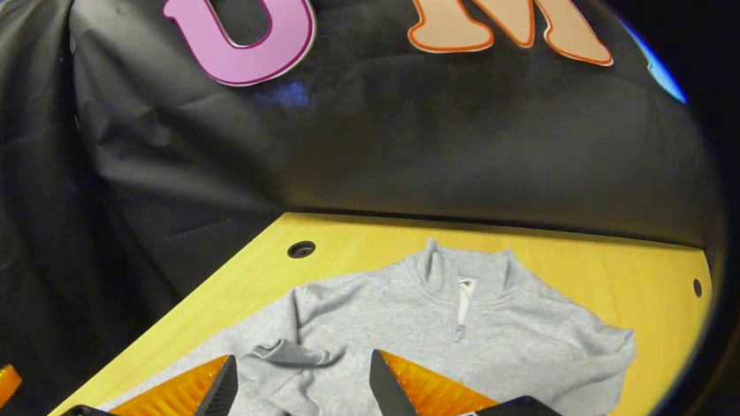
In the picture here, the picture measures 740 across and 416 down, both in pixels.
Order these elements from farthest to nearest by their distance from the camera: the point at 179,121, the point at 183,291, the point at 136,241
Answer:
the point at 183,291
the point at 136,241
the point at 179,121

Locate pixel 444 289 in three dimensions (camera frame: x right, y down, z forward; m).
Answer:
(0.111, 0.125, 0.382)

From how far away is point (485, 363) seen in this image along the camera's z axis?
25.5cm

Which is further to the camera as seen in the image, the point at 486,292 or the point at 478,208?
the point at 478,208

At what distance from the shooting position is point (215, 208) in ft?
1.908

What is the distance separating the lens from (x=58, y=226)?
435 mm

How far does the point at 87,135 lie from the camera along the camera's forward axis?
417mm

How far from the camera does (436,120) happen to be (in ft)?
1.375

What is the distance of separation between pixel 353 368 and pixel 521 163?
1.348ft

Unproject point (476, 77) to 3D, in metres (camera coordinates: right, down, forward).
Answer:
(0.171, -0.219, 0.361)

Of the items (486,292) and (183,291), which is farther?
(183,291)

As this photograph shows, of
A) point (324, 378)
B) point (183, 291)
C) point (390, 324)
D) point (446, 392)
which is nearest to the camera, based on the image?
point (446, 392)

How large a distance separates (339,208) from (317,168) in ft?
0.363

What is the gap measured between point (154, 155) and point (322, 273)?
18.92 inches

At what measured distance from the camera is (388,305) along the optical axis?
1.232ft

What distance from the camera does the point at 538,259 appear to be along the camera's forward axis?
1.330ft

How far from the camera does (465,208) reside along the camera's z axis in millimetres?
486

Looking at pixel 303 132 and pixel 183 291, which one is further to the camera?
pixel 183 291

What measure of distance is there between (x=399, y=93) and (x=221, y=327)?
1.611 ft

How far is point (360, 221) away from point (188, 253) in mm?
463

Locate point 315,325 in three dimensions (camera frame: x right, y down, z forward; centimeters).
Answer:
(-6.9, 18.2, 35.4)

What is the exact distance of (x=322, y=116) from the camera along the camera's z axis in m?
0.456

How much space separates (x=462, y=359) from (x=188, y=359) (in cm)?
35.6
